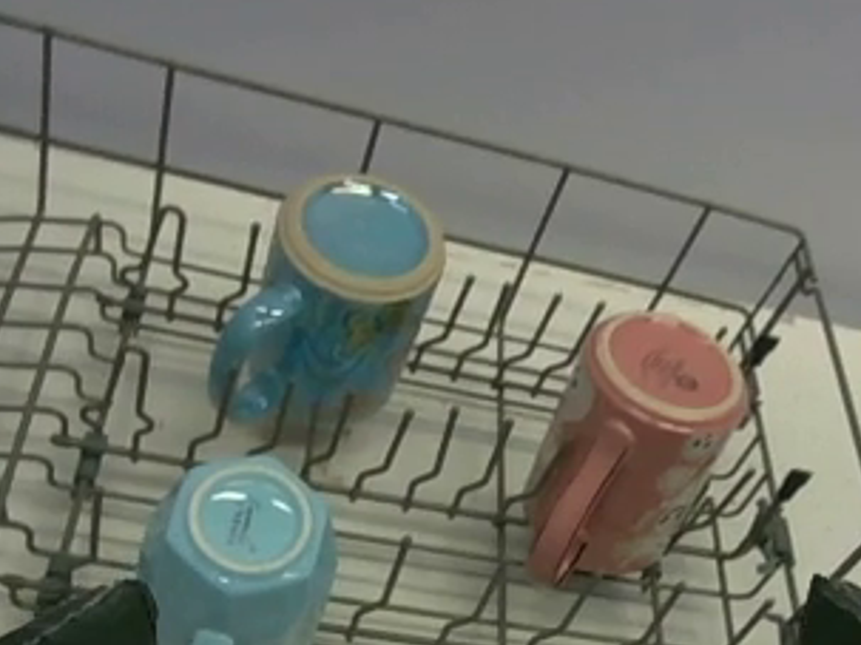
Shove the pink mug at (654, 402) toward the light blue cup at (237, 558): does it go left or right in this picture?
left

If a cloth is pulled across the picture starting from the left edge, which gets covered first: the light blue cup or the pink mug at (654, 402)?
the light blue cup

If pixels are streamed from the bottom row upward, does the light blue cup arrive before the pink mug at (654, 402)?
yes

